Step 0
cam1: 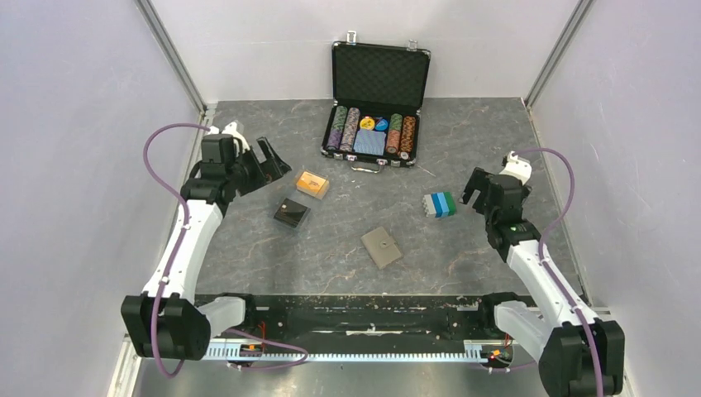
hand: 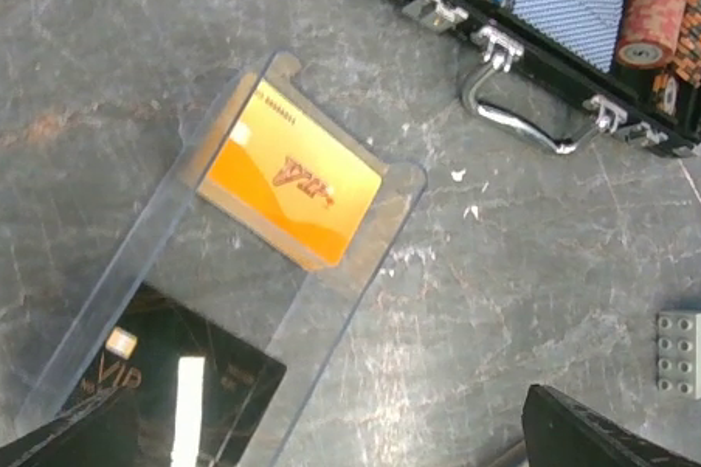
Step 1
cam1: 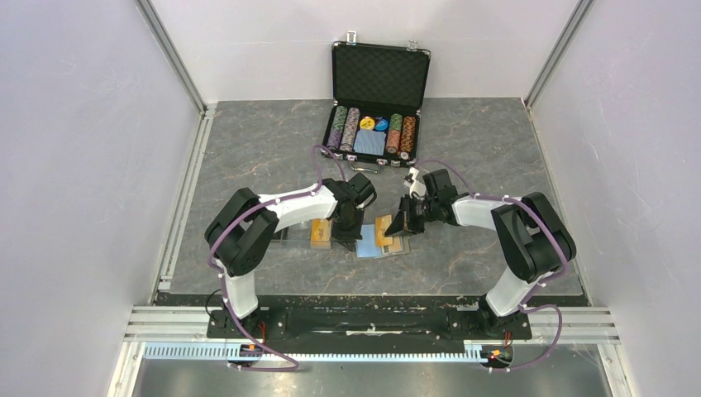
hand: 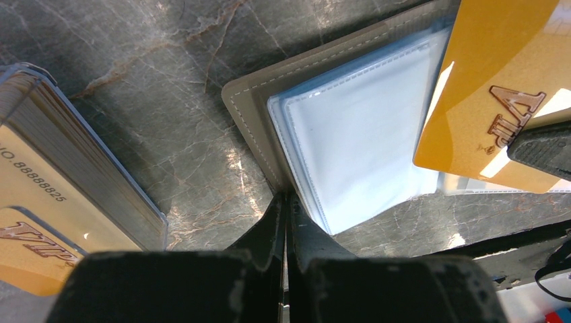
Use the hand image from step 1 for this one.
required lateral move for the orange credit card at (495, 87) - Right.
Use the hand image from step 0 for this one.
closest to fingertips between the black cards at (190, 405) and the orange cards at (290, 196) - The black cards.
